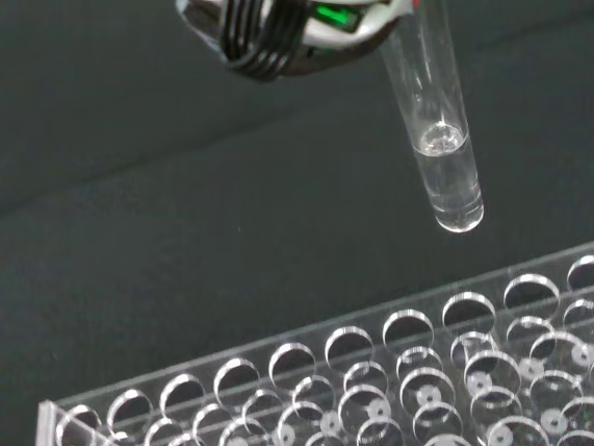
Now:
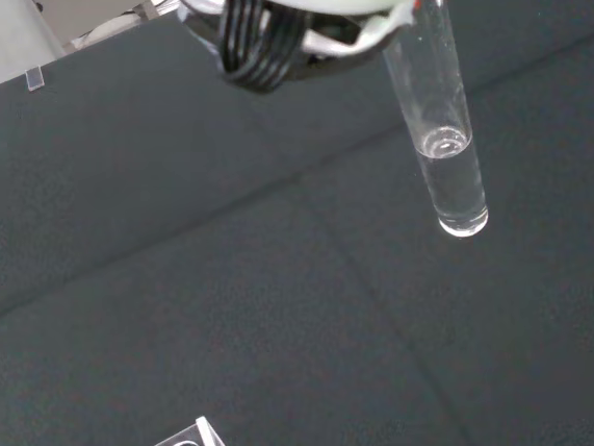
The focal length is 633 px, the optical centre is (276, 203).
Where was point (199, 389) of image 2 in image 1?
[547, 225]
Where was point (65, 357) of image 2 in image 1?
[365, 171]
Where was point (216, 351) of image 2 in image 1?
[570, 186]
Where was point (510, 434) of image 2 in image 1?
out of view
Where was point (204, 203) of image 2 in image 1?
[540, 17]
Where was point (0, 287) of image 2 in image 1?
[284, 92]
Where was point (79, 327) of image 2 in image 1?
[381, 141]
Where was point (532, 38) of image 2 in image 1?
out of view
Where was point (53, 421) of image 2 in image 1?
[355, 235]
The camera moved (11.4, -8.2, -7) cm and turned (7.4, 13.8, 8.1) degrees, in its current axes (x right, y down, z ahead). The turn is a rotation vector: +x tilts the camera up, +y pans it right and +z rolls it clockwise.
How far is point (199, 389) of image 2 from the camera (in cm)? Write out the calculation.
Same point in image 1: (547, 225)
Lens distortion: small
Without the rotation = (547, 225) rotated by (-7.4, -13.8, -8.1) degrees = (388, 277)
Parallax in x = 388 - 199 = 189 px
Pixels from centre = 388 - 276 = 112 px
Depth = (focal length × move right - pixels from centre × move ahead) / parallax = (633 × 11.4 - 112 × (-7)) / 189 = (7216.2 - (-784)) / 189 = 8000.2 / 189 = 42.3 cm
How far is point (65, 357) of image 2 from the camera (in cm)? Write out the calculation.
Same point in image 1: (365, 171)
Lens distortion: small
Without the rotation = (365, 171) rotated by (-7.4, -13.8, -8.1) degrees = (212, 252)
Parallax in x = 212 - 65 = 147 px
Pixels from centre = 212 - 276 = -64 px
Depth = (focal length × move right - pixels from centre × move ahead) / parallax = (633 × 11.4 - (-64) × (-7)) / 147 = (7216.2 - 448) / 147 = 6768.2 / 147 = 46.0 cm
